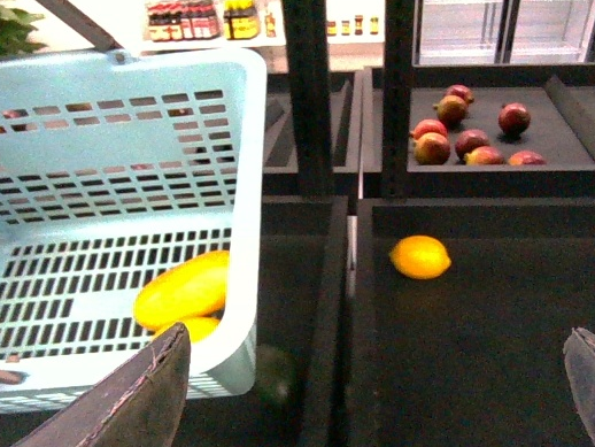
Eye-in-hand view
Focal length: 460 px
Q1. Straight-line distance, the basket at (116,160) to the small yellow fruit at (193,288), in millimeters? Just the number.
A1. 166

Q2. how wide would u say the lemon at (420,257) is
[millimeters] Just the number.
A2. 96

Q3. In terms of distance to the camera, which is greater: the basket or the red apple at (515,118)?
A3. red apple

